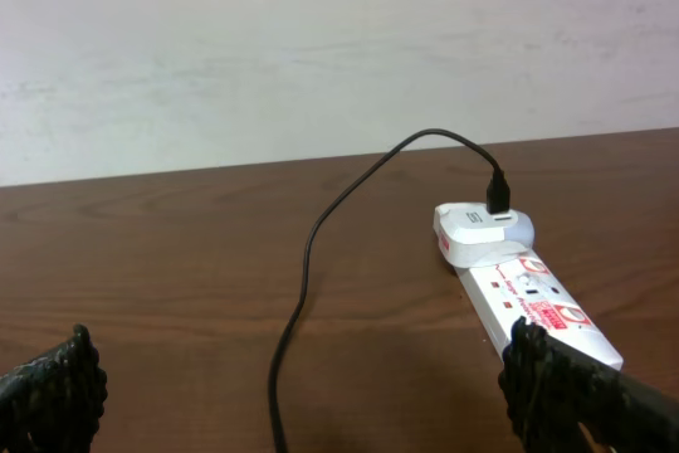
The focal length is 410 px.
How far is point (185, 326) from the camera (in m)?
0.34
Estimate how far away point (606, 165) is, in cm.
49.4
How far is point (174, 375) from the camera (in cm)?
30.3
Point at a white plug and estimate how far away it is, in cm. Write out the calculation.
Location: (484, 238)
Endpoints: (484, 204), (484, 266)
Apparent size = 266 - 204 = 62 px
Actual size ≈ 5.1 cm
Depth = focal length × actual size / apparent size = 410 × 5.1 / 62 = 33.7 cm
